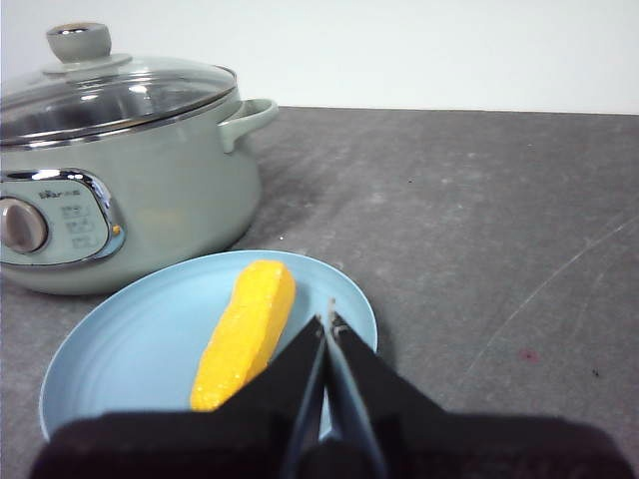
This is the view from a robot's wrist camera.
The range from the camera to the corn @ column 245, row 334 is 26.6 centimetres.
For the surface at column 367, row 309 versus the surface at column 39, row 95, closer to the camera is the surface at column 367, row 309.
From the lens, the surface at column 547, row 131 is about 62.0 centimetres away.
